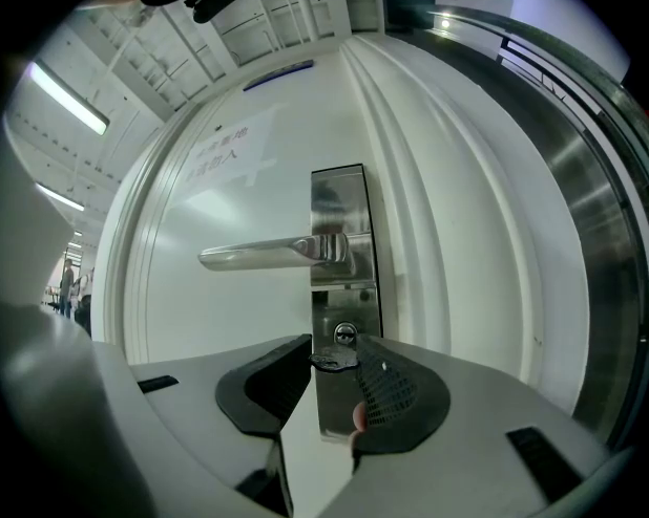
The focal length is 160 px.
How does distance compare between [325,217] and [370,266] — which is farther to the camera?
[325,217]

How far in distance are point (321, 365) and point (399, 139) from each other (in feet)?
0.747

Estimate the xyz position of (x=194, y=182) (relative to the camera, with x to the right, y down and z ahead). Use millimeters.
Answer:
(-300, -175, 287)

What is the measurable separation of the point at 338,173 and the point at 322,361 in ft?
0.651

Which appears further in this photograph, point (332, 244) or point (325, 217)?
point (325, 217)

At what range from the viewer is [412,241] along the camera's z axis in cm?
11.9

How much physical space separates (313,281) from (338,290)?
0.026 m

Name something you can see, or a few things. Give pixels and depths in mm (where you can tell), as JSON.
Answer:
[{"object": "steel lock plate", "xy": [339, 201], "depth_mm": 171}, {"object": "round keyhole", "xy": [347, 333], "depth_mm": 133}, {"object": "dark key", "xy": [331, 360]}, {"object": "lever handle", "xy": [268, 253], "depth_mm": 107}]

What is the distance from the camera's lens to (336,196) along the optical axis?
175mm

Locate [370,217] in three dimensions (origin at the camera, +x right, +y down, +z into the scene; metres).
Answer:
(0.048, -0.044, 0.160)

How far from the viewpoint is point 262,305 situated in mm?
174

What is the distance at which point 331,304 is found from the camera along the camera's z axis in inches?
5.67

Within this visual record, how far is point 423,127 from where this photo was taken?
0.426 ft

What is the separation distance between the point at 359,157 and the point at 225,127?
0.435 meters

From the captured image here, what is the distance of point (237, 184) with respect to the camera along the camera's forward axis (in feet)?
0.779

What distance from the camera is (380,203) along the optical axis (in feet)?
0.530

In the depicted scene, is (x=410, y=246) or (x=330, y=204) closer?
(x=410, y=246)

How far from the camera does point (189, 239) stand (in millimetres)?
240
